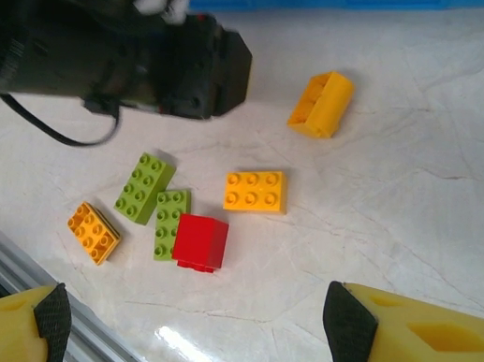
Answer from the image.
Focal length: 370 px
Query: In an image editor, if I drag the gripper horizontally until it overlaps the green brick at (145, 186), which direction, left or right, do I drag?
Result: left
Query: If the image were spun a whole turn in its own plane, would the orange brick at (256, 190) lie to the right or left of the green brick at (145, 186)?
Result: right
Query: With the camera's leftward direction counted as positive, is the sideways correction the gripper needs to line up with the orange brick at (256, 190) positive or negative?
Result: negative
